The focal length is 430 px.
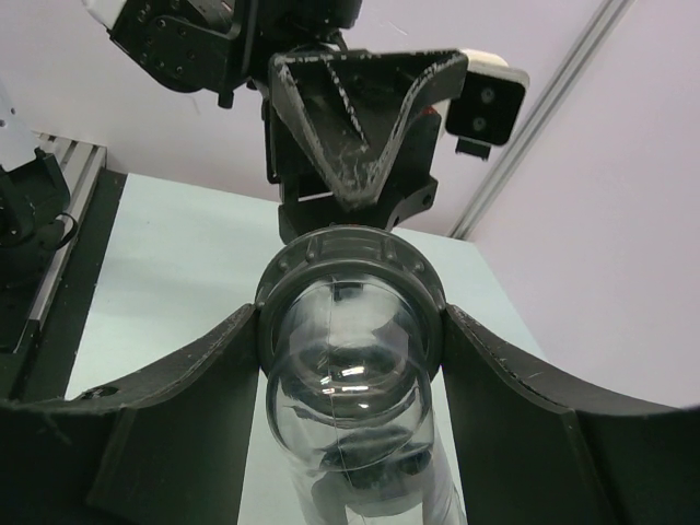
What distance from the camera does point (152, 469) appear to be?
0.217 feet

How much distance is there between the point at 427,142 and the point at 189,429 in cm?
21.6

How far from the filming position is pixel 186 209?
2.180 ft

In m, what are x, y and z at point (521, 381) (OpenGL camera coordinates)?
(0.033, -0.023, -0.083)

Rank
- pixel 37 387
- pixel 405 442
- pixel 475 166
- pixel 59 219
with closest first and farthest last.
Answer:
pixel 405 442 → pixel 37 387 → pixel 59 219 → pixel 475 166

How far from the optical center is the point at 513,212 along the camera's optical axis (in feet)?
2.783

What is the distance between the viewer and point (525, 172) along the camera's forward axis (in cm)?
83.7

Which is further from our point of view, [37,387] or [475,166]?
[475,166]

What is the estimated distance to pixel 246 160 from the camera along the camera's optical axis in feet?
2.499

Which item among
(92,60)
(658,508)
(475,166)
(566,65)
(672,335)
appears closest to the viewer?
(658,508)

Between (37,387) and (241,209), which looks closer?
(37,387)

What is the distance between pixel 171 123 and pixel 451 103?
56.6 centimetres

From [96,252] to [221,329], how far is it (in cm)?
51.2

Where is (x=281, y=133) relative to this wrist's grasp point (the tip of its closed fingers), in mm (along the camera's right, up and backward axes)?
(-37, 85, -73)

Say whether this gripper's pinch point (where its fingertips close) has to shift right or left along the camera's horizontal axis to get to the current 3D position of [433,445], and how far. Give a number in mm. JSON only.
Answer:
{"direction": "right", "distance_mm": 26}

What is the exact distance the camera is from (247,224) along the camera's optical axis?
695 millimetres

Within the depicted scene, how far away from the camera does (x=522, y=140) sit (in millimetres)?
842

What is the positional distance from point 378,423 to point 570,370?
67.1 cm

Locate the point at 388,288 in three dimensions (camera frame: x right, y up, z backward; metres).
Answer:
(0.011, -0.007, -0.134)

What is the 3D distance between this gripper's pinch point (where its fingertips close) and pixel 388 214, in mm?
97

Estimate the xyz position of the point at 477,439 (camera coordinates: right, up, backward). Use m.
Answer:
(0.030, -0.042, -0.103)

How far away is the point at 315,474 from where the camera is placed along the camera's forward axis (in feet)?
0.413

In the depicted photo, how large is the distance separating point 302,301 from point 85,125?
2.323 feet

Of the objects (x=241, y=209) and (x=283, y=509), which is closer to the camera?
(x=283, y=509)

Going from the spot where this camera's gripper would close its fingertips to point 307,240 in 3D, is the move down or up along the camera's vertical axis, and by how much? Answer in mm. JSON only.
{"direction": "up", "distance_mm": 25}

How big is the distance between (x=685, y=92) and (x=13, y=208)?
0.814m

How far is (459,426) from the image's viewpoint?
119 millimetres
